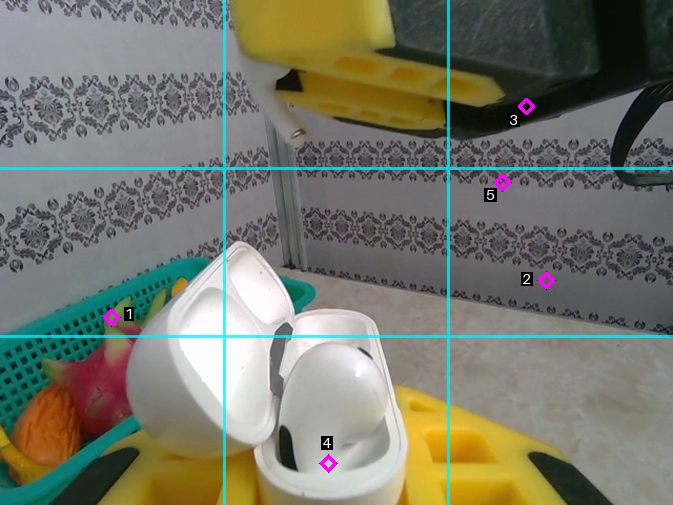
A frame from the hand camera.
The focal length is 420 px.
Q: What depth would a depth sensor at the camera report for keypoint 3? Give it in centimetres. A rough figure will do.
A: 12 centimetres
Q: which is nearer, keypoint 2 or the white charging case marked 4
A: The white charging case marked 4
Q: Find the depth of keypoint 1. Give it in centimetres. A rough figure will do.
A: 53 centimetres
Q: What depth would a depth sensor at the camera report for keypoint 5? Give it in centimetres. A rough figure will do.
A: 64 centimetres
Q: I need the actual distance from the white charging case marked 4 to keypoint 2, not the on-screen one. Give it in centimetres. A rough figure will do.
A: 70 centimetres
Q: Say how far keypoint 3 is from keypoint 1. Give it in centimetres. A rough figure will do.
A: 55 centimetres
